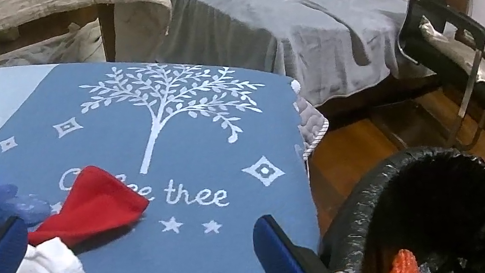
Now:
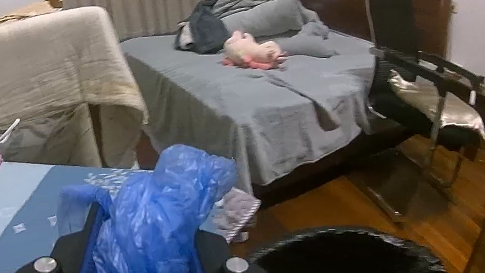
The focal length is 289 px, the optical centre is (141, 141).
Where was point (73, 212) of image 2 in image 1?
moved
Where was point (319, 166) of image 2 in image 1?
[344, 105]
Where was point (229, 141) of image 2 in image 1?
[267, 56]
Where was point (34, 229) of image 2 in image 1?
[29, 145]
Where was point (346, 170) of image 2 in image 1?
[371, 113]
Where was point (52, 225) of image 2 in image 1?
[59, 136]
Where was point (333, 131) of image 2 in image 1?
[365, 67]
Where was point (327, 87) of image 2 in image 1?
[361, 20]
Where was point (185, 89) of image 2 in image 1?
[206, 5]
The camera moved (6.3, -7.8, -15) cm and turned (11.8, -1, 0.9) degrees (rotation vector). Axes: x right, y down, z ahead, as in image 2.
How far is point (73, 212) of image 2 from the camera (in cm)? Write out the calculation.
In image 1: it moved, so can't triangulate
Depth by eye: about 12.4 cm
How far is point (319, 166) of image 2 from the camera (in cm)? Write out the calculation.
In image 1: (344, 105)
Lens distortion: too large to triangulate
Depth by eye: about 102.8 cm
